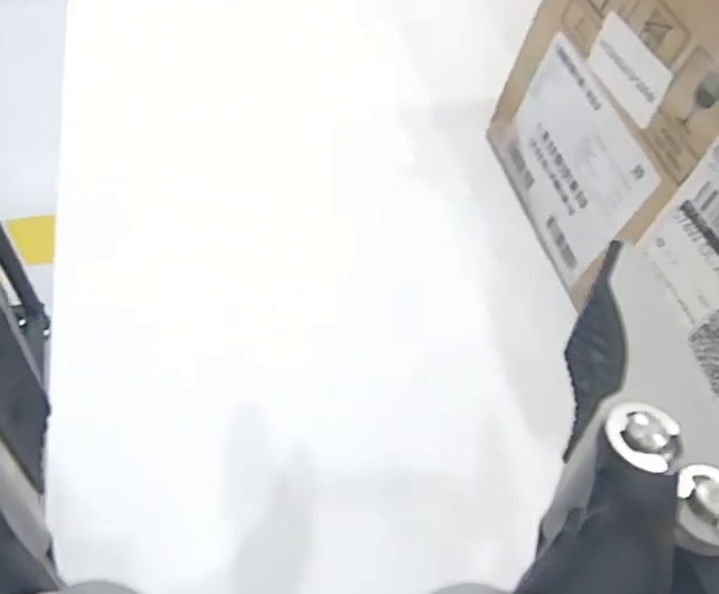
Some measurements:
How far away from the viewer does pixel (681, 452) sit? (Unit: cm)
9.1 cm
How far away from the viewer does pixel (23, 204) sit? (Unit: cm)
105.1 cm
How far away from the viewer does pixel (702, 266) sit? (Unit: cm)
28.3 cm
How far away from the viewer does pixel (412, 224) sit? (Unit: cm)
37.9 cm
